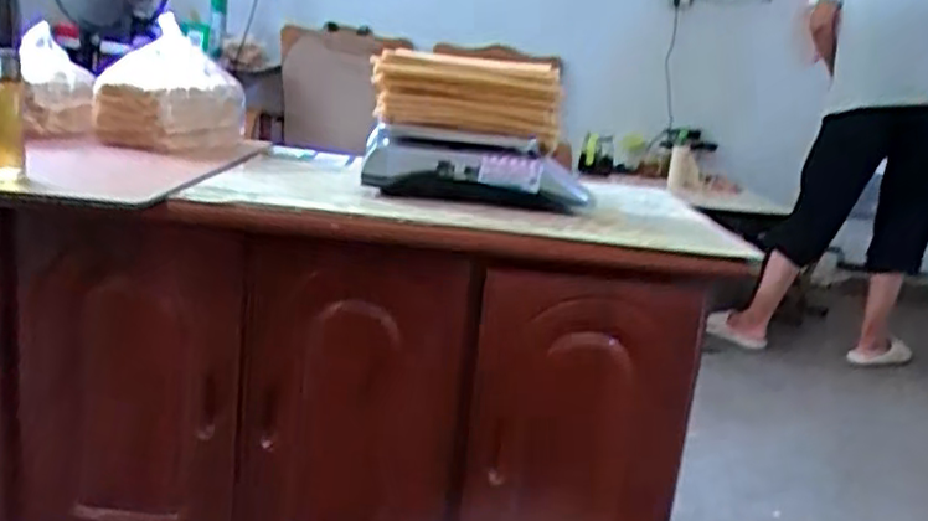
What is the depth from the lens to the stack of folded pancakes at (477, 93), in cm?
129.2
